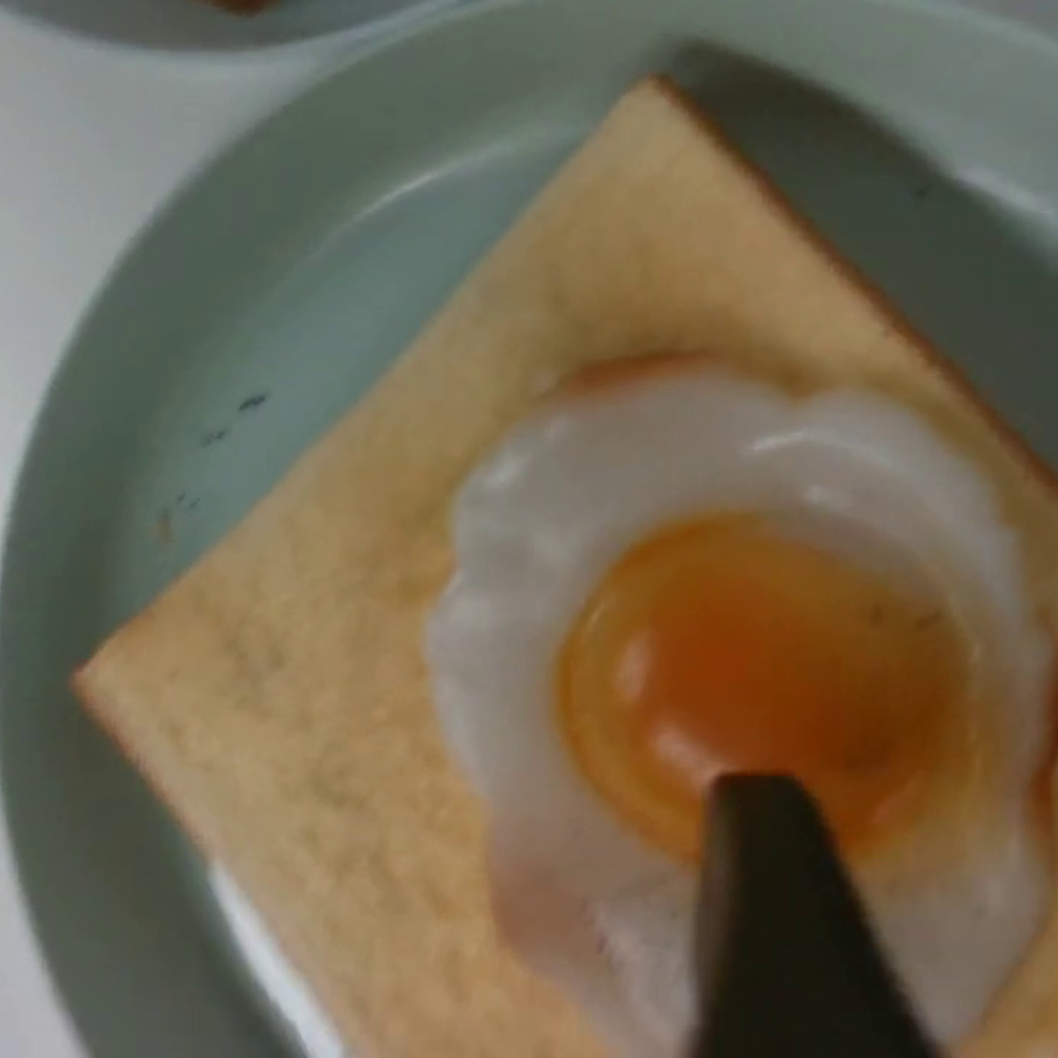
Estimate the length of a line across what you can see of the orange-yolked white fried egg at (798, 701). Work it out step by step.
Physical size ~ 6.9 cm
Edges: (437, 713), (1054, 693)
Apparent size = sqrt((1054 - 437)**2 + (713 - 693)**2) = 617 px
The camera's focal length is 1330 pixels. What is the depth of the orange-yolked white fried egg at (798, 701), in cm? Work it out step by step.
Distance = focal length * physical size / apparent size = 1330 * 6.9 / 617 = 14.9 cm
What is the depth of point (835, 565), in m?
0.142
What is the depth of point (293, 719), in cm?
17.7
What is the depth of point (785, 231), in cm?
14.2
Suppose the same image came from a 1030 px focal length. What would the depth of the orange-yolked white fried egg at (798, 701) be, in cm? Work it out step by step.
Distance = focal length * physical size / apparent size = 1030 * 6.9 / 617 = 11.5 cm
